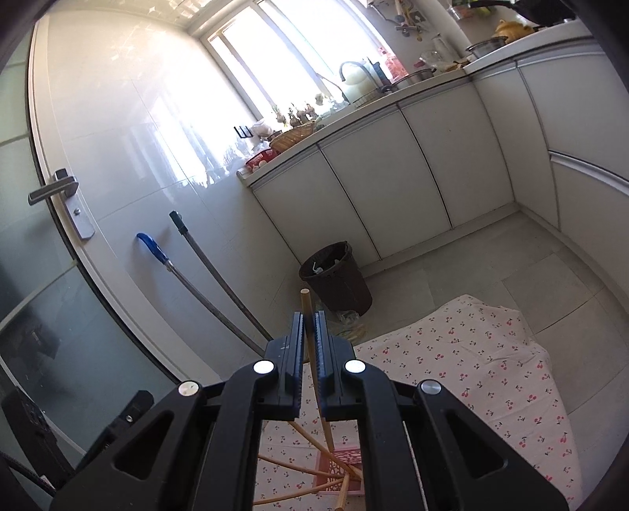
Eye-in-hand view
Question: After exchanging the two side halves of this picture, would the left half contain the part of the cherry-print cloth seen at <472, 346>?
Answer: Yes.

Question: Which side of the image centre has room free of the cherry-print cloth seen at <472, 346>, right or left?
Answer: Left.

